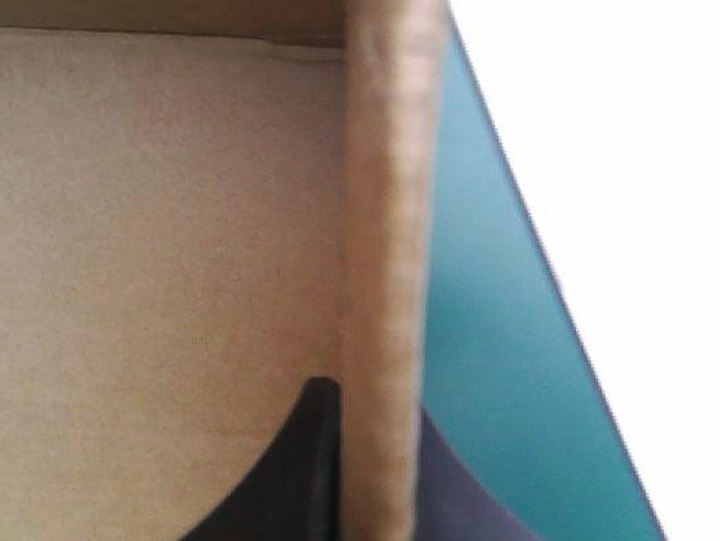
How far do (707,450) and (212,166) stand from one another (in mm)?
158

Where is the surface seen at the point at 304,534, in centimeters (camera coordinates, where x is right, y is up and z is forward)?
(-0.6, -2.8, 7.3)

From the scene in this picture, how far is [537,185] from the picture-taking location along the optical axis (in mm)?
183

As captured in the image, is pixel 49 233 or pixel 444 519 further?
pixel 49 233

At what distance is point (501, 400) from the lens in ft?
0.619

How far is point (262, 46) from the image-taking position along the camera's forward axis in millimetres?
156

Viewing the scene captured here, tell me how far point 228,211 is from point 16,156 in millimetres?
52

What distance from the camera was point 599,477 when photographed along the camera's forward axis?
0.635 feet

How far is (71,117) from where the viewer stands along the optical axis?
0.158m

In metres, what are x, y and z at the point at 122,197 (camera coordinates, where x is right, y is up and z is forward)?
(-0.057, 0.018, 0.161)

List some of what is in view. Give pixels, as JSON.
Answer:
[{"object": "box", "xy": [386, 229]}]

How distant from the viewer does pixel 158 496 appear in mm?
172

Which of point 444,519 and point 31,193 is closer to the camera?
point 444,519

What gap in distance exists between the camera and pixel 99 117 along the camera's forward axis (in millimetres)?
158

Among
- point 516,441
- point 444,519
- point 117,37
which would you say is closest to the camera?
point 444,519

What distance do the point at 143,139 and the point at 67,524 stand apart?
0.325ft

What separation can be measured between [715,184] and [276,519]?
0.526ft

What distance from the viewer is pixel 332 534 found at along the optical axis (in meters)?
0.074
